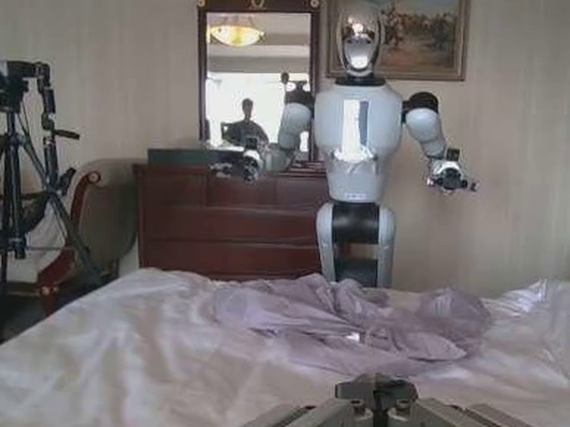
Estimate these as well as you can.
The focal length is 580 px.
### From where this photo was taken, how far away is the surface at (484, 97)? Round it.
Estimated at 130 in.

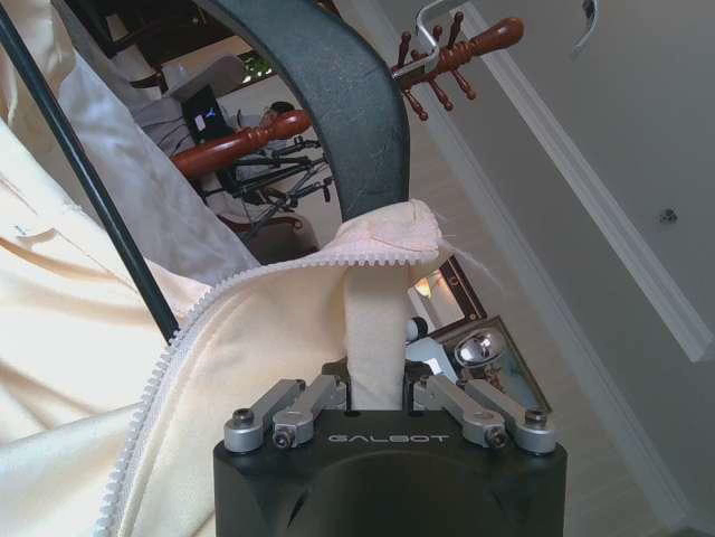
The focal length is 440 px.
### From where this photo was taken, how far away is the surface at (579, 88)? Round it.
Estimated at 99 in.

